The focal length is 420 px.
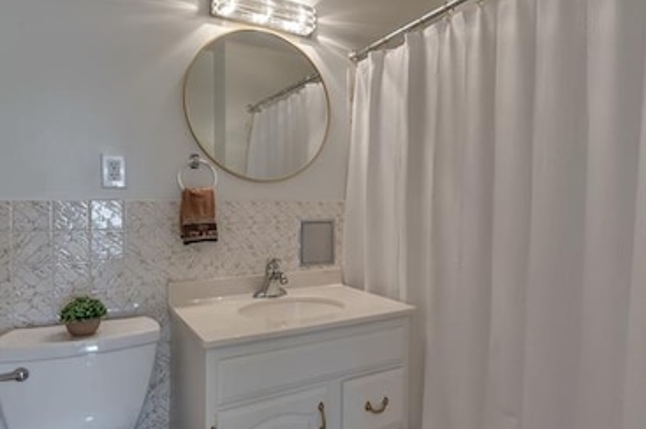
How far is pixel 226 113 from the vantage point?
6.01 feet

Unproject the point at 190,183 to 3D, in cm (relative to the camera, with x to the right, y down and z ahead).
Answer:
(-52, -12, 175)

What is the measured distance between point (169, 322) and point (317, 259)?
70 cm

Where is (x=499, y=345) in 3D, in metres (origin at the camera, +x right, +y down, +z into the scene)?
(0.58, 0.43, 1.33)

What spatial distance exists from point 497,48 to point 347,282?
121 centimetres

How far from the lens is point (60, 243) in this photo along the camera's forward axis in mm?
1542

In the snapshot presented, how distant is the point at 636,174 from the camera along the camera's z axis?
1.00 meters

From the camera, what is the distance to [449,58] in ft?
5.11

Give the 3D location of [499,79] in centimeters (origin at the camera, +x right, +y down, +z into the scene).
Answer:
(57, -43, 133)

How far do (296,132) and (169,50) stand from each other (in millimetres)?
611

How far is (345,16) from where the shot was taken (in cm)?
209

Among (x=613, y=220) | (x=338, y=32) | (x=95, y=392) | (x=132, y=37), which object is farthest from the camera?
(x=338, y=32)

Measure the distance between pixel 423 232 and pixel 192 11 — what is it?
1.29 metres

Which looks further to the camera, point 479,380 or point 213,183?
point 213,183

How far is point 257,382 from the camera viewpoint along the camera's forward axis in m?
1.33

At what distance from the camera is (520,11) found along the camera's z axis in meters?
1.29

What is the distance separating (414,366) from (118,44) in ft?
5.50

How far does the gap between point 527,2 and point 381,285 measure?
1.19m

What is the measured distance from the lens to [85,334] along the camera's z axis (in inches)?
54.6

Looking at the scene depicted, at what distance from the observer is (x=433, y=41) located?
1643 mm

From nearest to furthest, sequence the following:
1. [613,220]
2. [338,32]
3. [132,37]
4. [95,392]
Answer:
[613,220] → [95,392] → [132,37] → [338,32]

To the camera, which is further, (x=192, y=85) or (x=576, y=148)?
(x=192, y=85)

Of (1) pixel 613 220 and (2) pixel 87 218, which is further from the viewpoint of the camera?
(2) pixel 87 218
